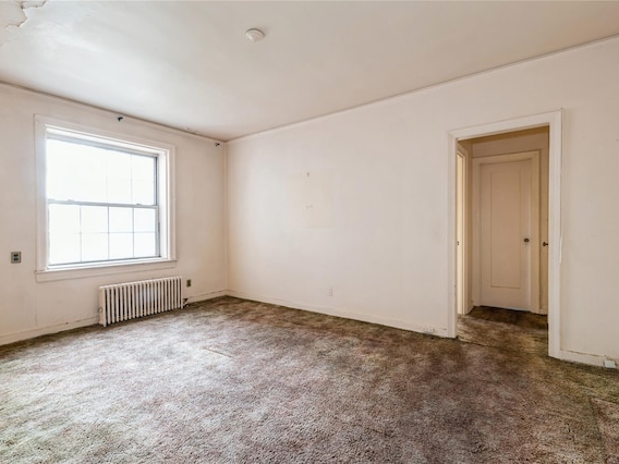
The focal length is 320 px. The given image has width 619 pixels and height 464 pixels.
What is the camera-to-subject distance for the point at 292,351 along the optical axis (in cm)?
302

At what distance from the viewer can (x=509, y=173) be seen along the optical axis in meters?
4.41

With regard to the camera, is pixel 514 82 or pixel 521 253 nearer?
pixel 514 82

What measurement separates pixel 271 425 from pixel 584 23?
3.54 metres

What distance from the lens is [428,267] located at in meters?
3.42

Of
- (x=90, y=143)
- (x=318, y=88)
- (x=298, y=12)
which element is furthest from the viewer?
(x=90, y=143)

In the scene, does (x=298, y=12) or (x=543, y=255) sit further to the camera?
(x=543, y=255)

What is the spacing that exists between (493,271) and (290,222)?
10.1ft

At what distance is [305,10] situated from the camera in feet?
7.16

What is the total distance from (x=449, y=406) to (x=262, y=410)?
1212 mm

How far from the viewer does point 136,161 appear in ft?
15.1

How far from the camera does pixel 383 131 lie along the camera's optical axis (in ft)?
12.2

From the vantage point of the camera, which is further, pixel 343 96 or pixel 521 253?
pixel 521 253

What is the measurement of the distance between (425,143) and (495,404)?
2.51 m

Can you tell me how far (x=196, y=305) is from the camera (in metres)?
4.86

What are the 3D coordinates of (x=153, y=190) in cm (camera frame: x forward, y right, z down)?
(480, -233, -63)

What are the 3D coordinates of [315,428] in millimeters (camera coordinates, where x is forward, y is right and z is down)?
(1846, 37, 1147)

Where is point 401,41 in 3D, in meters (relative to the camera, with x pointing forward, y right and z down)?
(2.54, 0.75, -1.54)

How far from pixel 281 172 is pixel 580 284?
370 centimetres

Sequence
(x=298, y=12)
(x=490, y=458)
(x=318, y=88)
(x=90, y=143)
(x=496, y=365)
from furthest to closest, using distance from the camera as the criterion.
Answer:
1. (x=90, y=143)
2. (x=318, y=88)
3. (x=496, y=365)
4. (x=298, y=12)
5. (x=490, y=458)

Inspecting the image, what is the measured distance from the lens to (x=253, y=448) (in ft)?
5.56

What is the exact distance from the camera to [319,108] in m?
3.99

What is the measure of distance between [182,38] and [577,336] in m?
4.07
